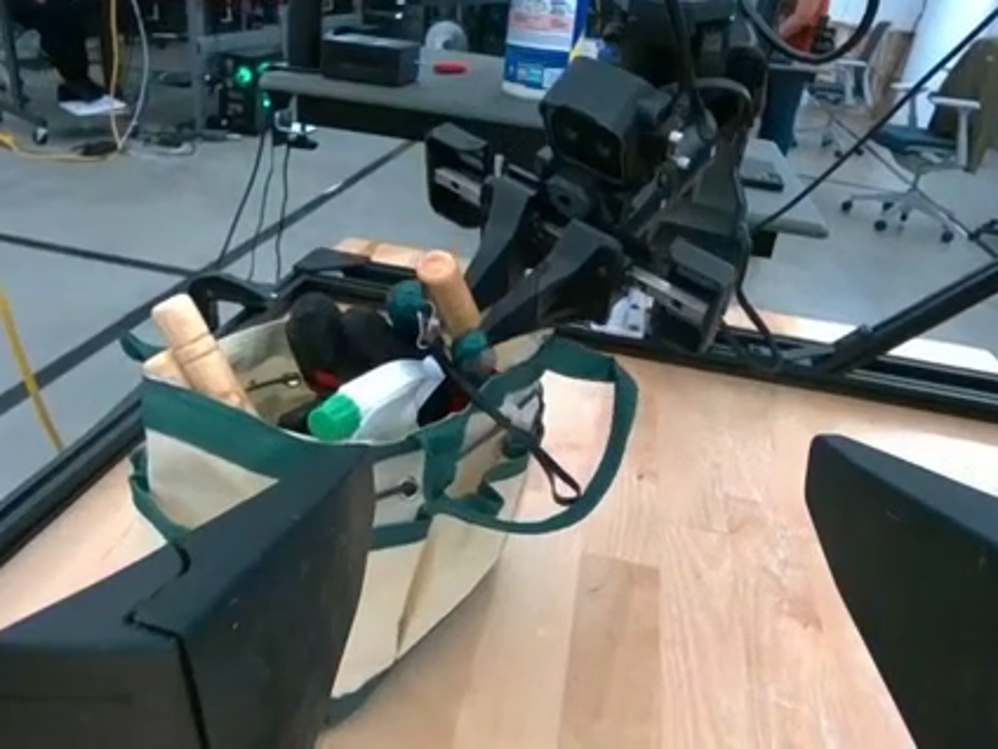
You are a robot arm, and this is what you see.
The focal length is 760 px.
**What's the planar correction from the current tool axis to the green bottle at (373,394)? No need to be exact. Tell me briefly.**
The gripper should go 0.07 metres left and 0.07 metres down.

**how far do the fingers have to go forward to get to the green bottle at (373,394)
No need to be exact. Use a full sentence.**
Projected onto the approach axis, the distance from the fingertips to the green bottle at (373,394) comes to 0.17 metres.

